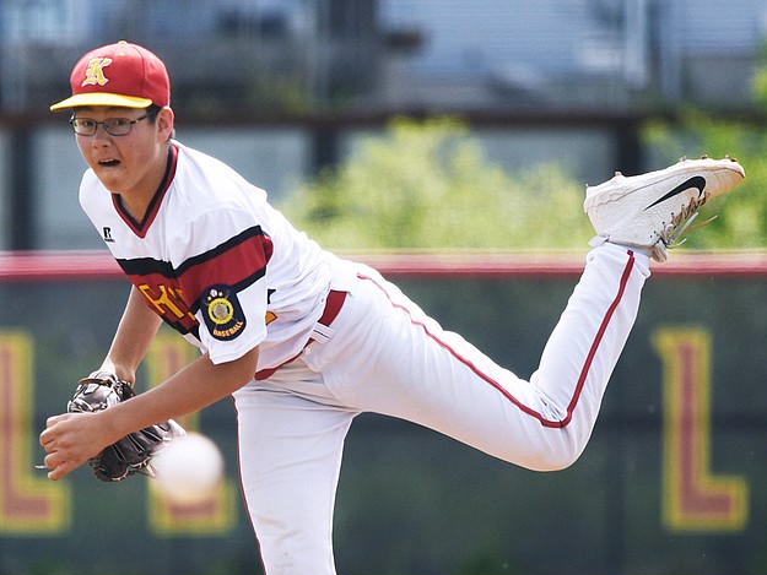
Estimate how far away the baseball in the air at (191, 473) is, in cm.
2544.2
